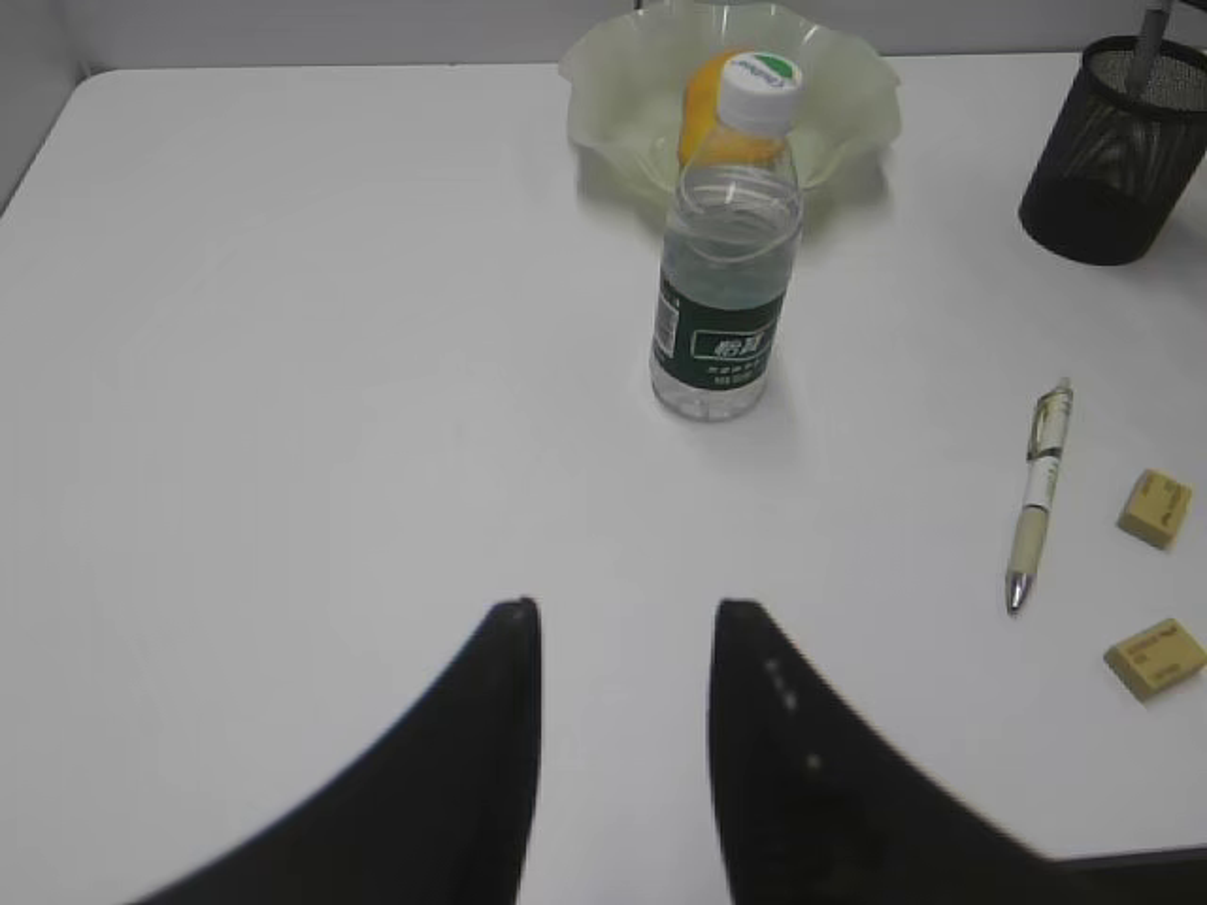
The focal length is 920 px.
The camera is 338 mm above the tabletop.
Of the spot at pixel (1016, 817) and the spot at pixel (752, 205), the spot at pixel (752, 205) is higher.
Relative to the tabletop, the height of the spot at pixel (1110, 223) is 24 mm.
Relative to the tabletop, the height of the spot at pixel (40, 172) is 0 mm.
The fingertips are 225 mm off the tabletop.
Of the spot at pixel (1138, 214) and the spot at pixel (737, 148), the spot at pixel (1138, 214) is lower.
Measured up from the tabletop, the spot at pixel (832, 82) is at 32 mm.
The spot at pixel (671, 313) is 59 mm above the tabletop.
